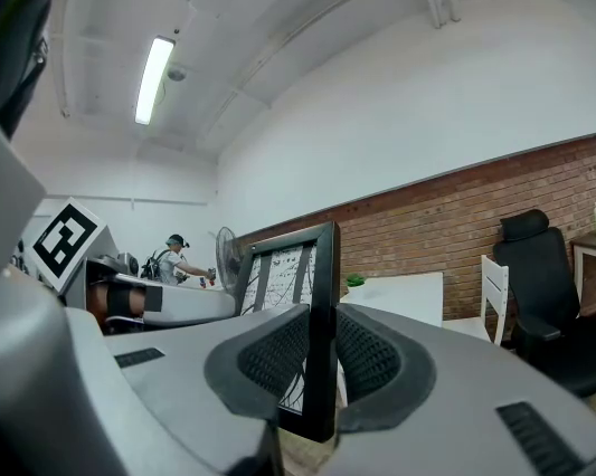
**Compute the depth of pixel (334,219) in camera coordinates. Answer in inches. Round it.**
It's roughly 62 inches from the lens.

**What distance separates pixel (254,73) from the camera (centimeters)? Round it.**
It's roughly 147 centimeters from the lens.

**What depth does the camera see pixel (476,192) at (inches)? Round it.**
The camera is 30 inches from pixel (476,192).

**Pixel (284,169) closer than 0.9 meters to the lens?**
nope

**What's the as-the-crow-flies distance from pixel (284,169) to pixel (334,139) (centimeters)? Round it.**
It's about 68 centimeters.

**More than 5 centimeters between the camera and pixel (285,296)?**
yep

